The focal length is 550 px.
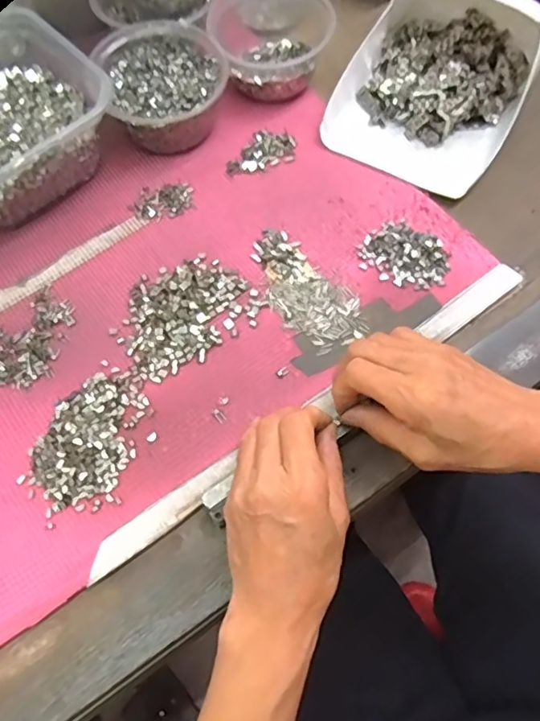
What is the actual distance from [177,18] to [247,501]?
1.438 ft

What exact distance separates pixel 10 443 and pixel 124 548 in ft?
0.372

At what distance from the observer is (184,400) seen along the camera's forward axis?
40.5 cm

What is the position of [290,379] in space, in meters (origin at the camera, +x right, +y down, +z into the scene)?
(0.015, 0.014, 0.411)

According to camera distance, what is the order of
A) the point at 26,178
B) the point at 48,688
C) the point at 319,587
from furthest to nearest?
the point at 26,178 → the point at 48,688 → the point at 319,587

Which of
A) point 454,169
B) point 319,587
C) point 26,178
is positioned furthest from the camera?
point 454,169

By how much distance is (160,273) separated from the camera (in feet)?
1.472

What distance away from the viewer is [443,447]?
1.049 feet

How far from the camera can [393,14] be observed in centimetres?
52.0

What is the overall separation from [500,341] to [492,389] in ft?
0.386

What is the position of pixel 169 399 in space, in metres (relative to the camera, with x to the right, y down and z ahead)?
(-0.073, 0.028, 0.405)

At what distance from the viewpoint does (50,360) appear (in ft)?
1.384

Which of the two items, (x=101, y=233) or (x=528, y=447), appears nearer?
(x=528, y=447)

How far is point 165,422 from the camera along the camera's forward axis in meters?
0.399

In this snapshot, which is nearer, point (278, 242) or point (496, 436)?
point (496, 436)

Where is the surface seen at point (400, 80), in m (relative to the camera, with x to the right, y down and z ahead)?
(0.119, -0.256, 0.506)

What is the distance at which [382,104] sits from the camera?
1.678 ft

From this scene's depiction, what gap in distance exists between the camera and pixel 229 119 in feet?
1.702

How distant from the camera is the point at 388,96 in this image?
1.672ft

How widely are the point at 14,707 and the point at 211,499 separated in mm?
170

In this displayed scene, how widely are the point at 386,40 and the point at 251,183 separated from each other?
20.0 cm

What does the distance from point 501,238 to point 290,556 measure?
12.96 inches

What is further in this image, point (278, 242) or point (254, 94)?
point (254, 94)
